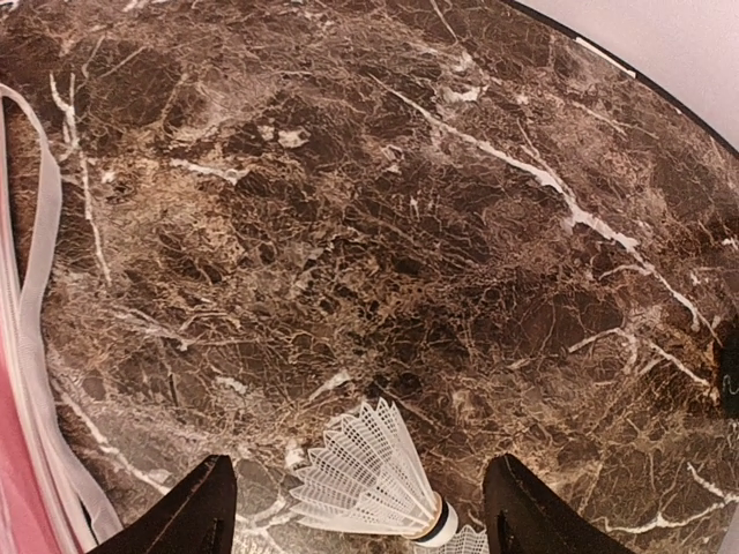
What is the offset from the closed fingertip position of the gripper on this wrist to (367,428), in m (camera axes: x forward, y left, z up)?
(0.091, -0.004, -0.022)

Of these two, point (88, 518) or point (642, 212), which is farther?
point (642, 212)

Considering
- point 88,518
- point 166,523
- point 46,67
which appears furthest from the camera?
point 46,67

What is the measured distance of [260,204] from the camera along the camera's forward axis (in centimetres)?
19.6

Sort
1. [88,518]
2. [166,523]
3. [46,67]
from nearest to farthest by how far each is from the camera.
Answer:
[166,523] < [88,518] < [46,67]

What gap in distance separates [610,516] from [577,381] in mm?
103

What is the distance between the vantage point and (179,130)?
0.649 ft

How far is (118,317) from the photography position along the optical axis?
182 millimetres

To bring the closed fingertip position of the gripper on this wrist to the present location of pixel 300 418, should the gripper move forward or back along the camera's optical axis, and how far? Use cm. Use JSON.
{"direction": "forward", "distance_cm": 9.1}

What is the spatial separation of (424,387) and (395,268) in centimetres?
6.2

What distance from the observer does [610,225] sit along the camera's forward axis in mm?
213

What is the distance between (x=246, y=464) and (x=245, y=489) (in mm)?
15

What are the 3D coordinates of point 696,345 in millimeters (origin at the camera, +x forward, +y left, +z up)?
(209, -242, -48)

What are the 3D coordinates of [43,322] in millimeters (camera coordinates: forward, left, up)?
(177, 182, -26)

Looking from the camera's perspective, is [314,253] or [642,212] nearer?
[314,253]

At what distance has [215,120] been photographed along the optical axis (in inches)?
7.88

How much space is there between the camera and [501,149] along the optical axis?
21.2 cm

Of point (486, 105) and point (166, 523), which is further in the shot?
point (486, 105)

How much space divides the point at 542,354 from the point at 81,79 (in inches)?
13.22

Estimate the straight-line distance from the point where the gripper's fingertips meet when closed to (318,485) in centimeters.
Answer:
10.2

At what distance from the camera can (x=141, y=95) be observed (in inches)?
7.83

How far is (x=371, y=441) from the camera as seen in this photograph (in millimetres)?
185

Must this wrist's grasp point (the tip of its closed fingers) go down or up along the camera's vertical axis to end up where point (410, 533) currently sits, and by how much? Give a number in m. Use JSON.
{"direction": "down", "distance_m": 0.066}

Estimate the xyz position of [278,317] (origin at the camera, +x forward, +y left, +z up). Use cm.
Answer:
(19.0, 3.9, -1.9)

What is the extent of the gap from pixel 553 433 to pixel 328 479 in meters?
0.126

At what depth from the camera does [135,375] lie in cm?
18.0

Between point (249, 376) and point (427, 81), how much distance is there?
0.631ft
